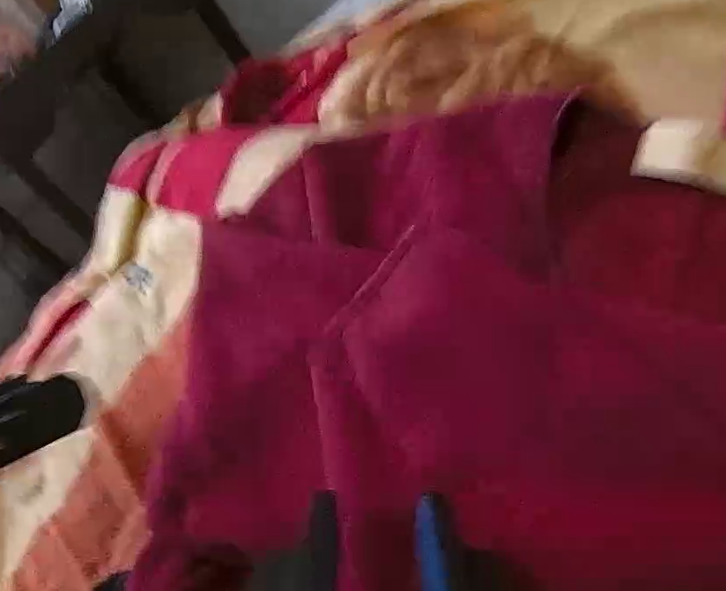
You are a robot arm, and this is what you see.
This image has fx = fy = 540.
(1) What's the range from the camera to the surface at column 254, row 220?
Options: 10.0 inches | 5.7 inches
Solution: 10.0 inches
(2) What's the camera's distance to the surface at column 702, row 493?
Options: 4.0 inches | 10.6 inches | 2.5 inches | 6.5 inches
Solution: 4.0 inches
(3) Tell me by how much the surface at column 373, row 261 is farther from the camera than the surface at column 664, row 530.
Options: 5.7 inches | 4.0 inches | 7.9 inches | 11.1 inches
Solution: 4.0 inches
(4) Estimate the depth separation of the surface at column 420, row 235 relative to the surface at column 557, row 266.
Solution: 1.2 inches.
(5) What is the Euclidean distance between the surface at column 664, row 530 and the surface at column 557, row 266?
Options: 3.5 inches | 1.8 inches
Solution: 3.5 inches
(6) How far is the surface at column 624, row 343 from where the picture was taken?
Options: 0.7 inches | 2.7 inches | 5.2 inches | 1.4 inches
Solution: 5.2 inches
